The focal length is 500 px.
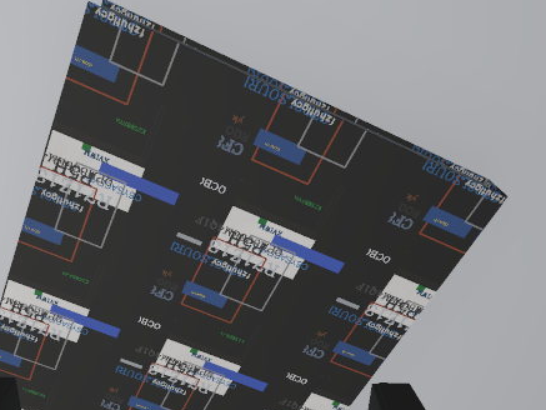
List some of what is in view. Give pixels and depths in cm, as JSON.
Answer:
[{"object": "book", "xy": [210, 271], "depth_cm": 20.1}]

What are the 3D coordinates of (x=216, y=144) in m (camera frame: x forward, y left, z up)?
(0.178, 0.020, 0.022)

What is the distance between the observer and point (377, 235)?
0.641 feet

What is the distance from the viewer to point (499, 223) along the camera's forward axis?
8.44 inches

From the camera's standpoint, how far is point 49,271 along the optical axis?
0.20m

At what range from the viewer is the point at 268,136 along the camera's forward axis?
0.582 ft

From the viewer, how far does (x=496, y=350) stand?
24.3 cm

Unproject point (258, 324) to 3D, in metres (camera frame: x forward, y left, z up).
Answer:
(0.213, 0.007, -0.051)

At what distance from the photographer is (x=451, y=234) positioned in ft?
0.64

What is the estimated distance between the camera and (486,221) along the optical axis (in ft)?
0.64

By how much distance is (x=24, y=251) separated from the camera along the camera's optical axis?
0.641ft
